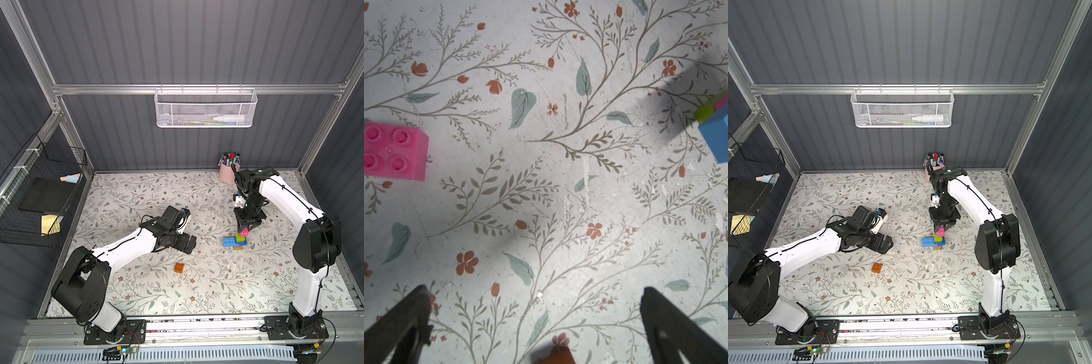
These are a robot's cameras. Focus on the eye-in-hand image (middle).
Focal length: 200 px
<question>Report the horizontal and vertical correction that brings the gripper in line with the loose pink brick at (394, 152).
A: 94 millimeters right, 45 millimeters down B: 94 millimeters left, 45 millimeters up C: 94 millimeters right, 45 millimeters up D: 94 millimeters left, 45 millimeters down</question>
<answer>B</answer>
<question>How far forward of the tool tip is the loose pink brick at (394, 152), along the tool axis?
A: 62 millimeters B: 95 millimeters</question>
<answer>A</answer>
